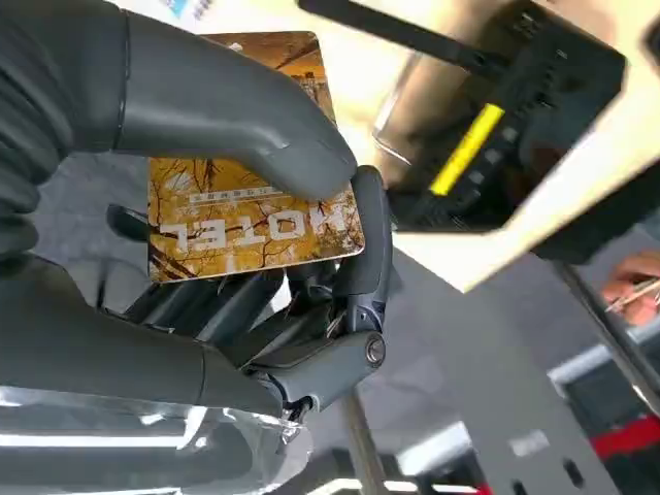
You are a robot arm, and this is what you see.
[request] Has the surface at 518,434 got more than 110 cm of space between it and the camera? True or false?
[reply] false
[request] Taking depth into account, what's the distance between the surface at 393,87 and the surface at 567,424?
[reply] roughly 78.4 cm
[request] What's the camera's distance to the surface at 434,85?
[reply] roughly 34.9 cm
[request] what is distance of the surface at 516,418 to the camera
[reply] roughly 88.5 cm
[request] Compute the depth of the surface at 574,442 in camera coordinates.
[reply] roughly 80.4 cm
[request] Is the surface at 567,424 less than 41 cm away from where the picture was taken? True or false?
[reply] false
